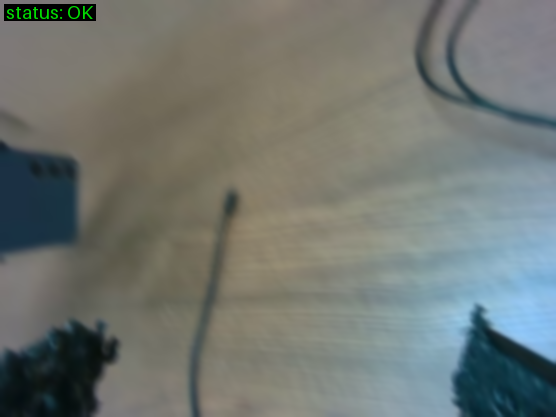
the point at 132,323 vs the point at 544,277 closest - The point at 544,277
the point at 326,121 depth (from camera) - 14.3 inches
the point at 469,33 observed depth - 12.1 inches
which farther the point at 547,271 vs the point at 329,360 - The point at 329,360
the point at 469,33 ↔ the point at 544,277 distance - 8.2 inches
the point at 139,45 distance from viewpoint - 26.4 inches
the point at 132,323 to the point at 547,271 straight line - 15.3 inches
